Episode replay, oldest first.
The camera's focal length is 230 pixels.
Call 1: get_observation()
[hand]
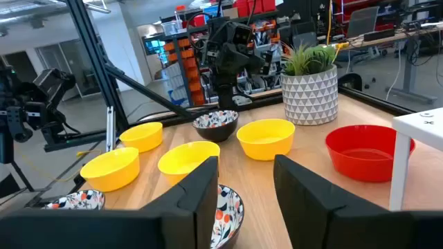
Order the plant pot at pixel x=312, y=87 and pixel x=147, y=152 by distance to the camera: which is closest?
The plant pot at pixel x=312, y=87
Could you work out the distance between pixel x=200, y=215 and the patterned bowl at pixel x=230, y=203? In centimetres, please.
24.0 cm
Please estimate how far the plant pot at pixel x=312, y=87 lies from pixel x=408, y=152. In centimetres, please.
31.7 cm
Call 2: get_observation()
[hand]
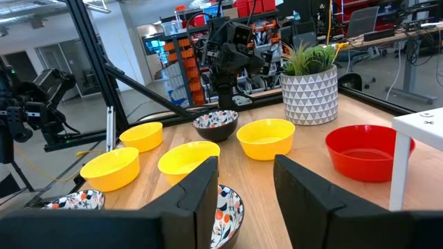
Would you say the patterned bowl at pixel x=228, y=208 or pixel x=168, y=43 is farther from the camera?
Pixel x=168, y=43
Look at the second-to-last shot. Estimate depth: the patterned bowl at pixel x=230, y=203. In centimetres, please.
29.1 cm
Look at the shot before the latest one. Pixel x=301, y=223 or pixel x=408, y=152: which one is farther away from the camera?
Pixel x=408, y=152
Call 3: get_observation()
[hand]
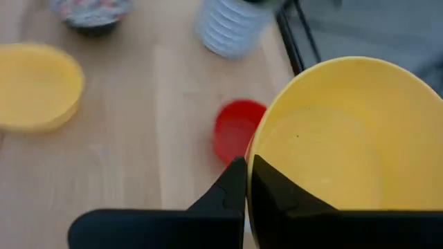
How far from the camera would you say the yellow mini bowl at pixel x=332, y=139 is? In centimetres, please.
15.0 cm
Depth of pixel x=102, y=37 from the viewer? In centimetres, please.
38.2 cm
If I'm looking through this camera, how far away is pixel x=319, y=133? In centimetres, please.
14.8 cm
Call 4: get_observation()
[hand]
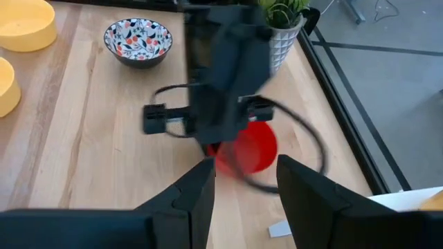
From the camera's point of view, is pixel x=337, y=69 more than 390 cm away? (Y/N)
N
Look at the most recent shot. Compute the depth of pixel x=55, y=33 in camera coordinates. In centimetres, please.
43.2 cm
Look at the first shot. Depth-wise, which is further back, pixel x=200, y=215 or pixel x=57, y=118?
Pixel x=57, y=118
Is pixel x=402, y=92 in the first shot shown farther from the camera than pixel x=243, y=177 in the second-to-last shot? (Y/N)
Y
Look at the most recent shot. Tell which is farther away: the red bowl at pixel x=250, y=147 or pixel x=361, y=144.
Pixel x=361, y=144
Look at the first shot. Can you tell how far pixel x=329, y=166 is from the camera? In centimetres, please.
38.1 cm
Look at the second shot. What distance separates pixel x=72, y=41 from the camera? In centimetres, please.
433.1 cm
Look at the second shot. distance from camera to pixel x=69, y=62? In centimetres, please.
443.6 cm
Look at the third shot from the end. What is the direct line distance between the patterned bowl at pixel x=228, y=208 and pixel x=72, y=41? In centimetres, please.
529.6 cm
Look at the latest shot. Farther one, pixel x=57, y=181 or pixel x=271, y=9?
Pixel x=271, y=9
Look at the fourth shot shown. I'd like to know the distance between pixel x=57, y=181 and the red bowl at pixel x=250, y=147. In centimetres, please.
28.6 cm
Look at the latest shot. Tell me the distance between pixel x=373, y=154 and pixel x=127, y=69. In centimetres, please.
169.3 cm
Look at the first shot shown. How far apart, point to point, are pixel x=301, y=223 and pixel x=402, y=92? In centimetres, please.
341.9 cm
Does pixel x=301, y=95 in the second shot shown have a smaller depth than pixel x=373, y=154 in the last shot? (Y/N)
Y
